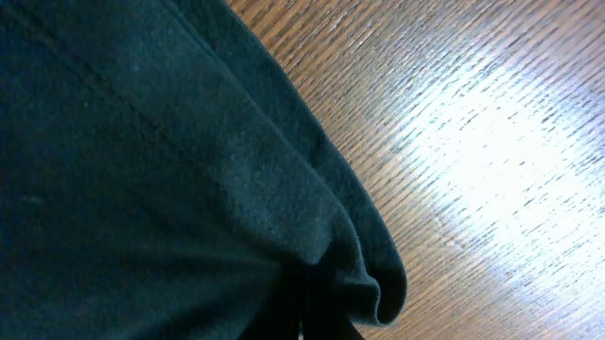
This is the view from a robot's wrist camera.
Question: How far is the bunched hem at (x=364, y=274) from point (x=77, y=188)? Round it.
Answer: Around 9 centimeters

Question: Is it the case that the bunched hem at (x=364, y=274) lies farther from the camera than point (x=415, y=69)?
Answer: Yes

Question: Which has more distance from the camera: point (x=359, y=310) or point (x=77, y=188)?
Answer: Point (x=359, y=310)

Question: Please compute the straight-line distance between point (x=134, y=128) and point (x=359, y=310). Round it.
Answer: Around 9 centimeters

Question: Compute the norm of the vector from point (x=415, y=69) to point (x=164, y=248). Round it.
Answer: Around 9 centimeters

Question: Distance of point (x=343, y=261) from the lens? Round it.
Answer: Around 10 centimeters

